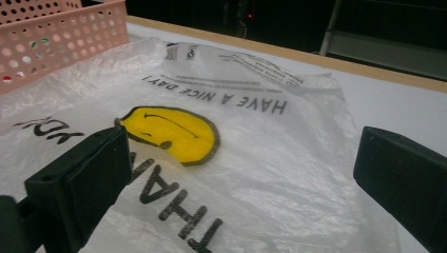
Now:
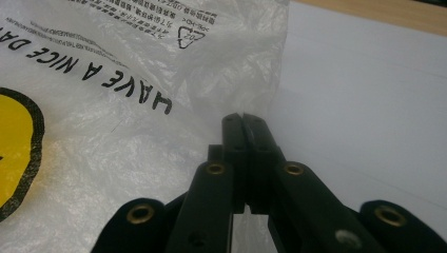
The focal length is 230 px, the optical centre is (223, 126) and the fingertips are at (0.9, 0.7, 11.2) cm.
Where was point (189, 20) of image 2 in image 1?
[291, 80]
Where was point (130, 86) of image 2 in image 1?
[254, 103]
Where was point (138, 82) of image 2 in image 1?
[260, 100]
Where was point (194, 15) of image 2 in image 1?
[294, 78]
